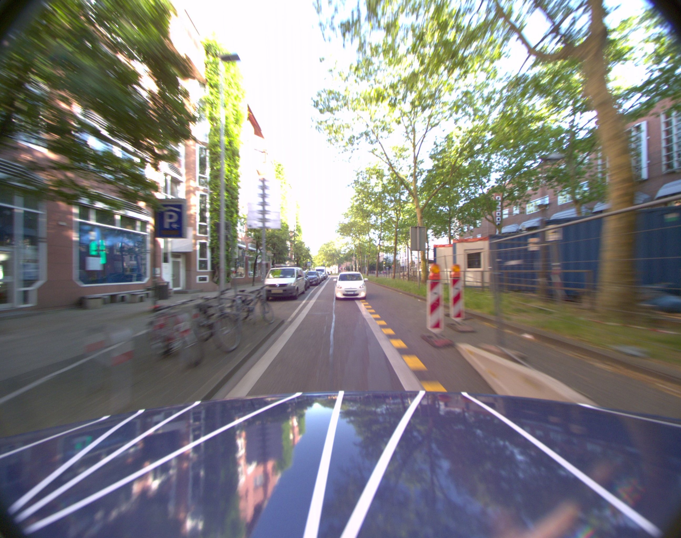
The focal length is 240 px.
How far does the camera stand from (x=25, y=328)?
23.5 ft

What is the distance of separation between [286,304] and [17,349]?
27.3 ft

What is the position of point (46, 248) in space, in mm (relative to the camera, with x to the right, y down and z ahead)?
(-11284, -889, 9134)

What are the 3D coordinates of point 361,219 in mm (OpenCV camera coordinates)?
(3134, -8148, 37139)

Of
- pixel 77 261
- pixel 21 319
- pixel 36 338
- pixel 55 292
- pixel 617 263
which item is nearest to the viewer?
pixel 617 263

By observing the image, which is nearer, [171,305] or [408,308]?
[408,308]

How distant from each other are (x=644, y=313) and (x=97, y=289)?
19.2 meters

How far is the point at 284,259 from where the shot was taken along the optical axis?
32.5m

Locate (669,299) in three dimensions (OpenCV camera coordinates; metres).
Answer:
(8.19, 0.70, 5.98)

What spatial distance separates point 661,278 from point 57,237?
65.4ft

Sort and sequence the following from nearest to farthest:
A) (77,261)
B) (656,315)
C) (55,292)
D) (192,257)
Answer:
(656,315) < (55,292) < (77,261) < (192,257)

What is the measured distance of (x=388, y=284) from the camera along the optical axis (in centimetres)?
2255

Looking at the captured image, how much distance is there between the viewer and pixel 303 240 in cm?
6120

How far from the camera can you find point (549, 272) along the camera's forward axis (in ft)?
24.9

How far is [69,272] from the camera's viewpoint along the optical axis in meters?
9.89

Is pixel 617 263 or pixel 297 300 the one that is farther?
pixel 297 300

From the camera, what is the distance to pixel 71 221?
10002mm

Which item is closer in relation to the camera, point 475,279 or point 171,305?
point 171,305

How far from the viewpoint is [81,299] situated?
10.3 m

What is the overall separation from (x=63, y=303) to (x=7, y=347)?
575 cm

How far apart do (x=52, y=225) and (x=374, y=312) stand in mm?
13132

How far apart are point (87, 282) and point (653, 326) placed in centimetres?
1908

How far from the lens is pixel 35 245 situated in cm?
905
